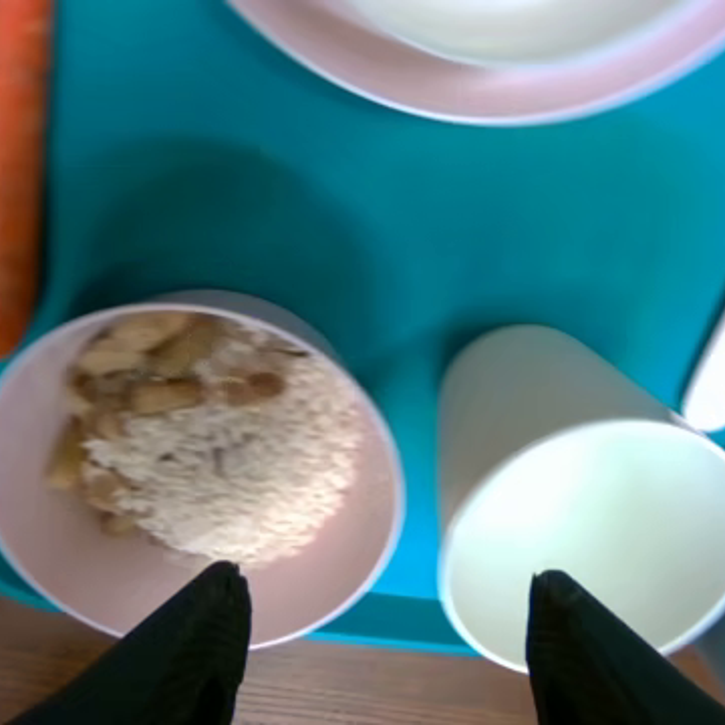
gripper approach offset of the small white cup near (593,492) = 0.09 metres
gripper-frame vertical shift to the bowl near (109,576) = Down: 0.08 metres
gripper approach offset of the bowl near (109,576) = 0.09 metres
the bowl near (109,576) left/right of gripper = Left
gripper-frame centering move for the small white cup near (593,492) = Right: 0.06 metres, then down: 0.05 metres
